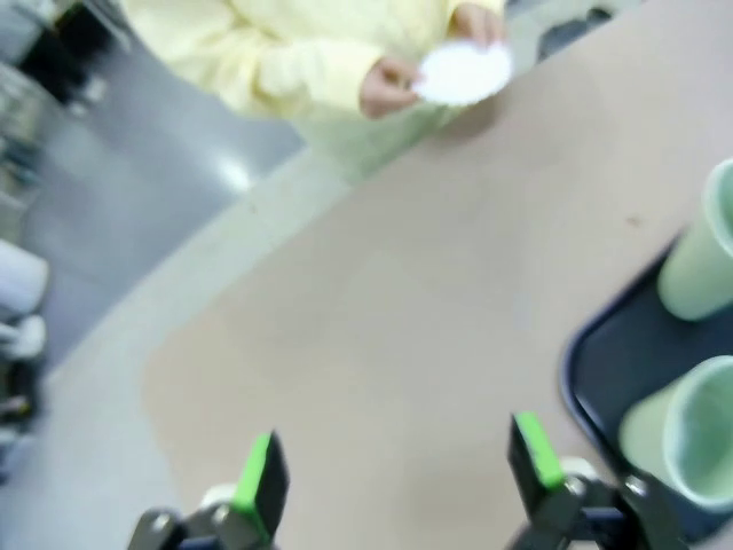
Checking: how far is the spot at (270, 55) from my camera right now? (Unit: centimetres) 41.7
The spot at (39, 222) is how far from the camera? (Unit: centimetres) 238.0
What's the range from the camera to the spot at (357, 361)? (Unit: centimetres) 42.3
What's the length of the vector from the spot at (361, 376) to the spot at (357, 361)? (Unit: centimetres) 1.6
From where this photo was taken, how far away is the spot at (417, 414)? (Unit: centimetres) 38.6
